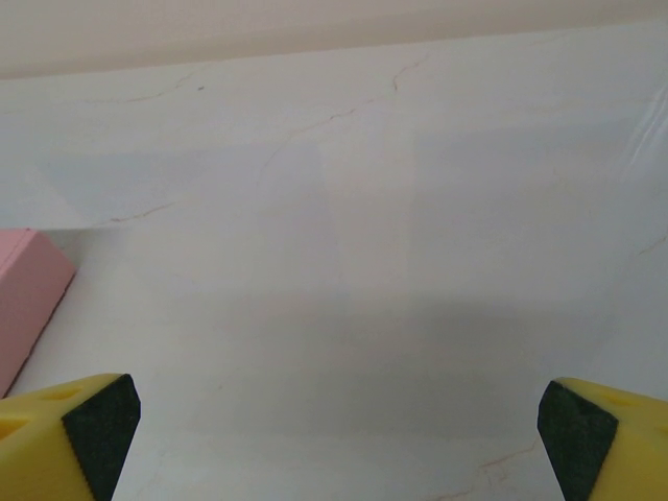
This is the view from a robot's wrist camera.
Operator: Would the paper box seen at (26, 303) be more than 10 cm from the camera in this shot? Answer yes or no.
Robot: Yes.
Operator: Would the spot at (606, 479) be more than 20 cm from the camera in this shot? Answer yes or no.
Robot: No.
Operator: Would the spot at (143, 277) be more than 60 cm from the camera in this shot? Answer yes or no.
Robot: No.
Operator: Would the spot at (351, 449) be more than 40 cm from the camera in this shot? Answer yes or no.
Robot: No.
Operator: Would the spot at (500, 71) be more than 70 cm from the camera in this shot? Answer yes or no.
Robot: No.
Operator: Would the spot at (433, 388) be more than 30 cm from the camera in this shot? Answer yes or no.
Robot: No.
